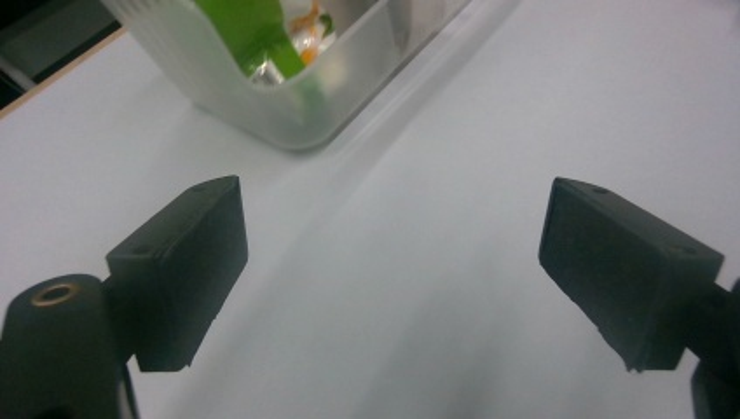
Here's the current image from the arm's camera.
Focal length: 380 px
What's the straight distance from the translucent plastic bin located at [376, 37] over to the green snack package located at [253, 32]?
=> About 6.0 cm.
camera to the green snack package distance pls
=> About 16.7 cm.
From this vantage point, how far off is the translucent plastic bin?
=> About 19.0 cm.
